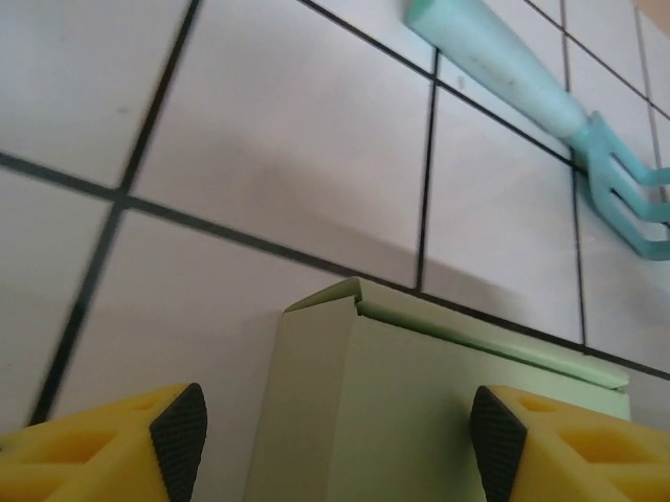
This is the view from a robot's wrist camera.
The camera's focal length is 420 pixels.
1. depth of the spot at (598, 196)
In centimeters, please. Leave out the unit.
21.5
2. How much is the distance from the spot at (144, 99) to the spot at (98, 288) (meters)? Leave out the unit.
0.055
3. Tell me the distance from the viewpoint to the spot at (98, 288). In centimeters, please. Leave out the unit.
10.0
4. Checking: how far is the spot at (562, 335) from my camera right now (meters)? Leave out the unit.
0.185
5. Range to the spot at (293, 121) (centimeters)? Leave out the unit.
14.0
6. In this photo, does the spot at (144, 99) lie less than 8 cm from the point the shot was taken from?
No.
